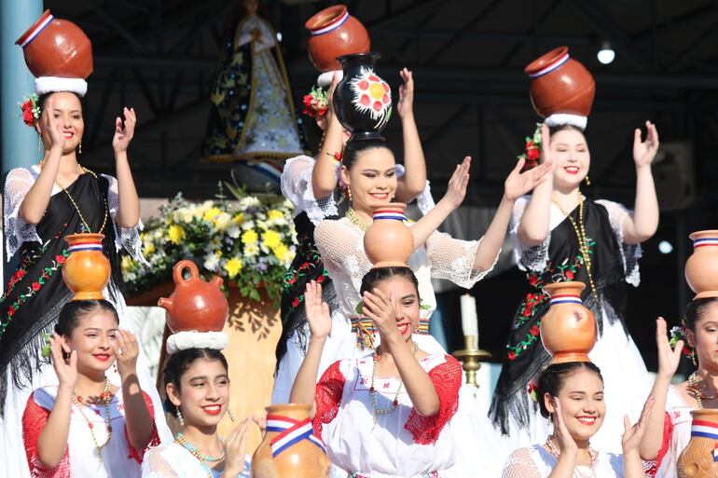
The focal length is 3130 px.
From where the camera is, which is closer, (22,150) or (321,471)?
(321,471)

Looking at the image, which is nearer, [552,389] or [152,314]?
[552,389]

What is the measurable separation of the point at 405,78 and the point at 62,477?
2505 mm

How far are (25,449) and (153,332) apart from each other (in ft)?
15.5

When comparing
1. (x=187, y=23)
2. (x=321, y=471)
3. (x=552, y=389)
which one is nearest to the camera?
(x=321, y=471)

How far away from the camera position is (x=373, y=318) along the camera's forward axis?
28.9 ft

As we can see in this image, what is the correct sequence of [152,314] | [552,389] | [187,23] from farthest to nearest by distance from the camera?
[187,23]
[152,314]
[552,389]

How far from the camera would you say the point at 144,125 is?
2886 centimetres

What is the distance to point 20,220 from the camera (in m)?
11.1

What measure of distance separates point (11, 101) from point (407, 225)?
3087 millimetres

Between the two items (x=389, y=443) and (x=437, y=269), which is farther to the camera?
(x=437, y=269)

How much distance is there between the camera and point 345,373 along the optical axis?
9.38 metres

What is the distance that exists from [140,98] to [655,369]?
5.69 meters

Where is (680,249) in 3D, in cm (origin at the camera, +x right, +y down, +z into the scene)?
(278, 9, 2709)

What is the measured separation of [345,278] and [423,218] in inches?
23.9

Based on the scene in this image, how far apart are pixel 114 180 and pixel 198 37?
639 inches

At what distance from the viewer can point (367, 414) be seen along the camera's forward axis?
9.14 m

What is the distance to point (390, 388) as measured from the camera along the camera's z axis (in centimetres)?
920

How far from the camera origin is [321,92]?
11.8 metres

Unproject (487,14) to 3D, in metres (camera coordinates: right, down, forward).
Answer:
(1.08, -1.90, 26.42)

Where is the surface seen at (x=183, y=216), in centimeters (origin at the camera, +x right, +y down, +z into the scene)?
(-76, -10, 1357)

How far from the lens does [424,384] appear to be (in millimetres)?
8781

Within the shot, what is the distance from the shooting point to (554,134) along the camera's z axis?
12227 mm
